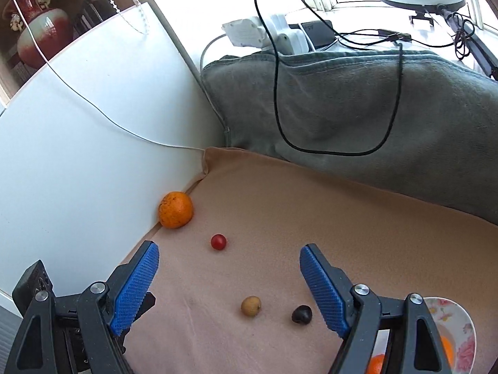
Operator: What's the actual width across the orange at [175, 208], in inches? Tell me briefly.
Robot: Just about 2.6 inches.
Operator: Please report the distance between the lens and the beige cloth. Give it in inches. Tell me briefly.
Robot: Roughly 8.3 inches.
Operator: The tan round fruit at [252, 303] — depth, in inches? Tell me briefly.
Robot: Depth: 9.2 inches.
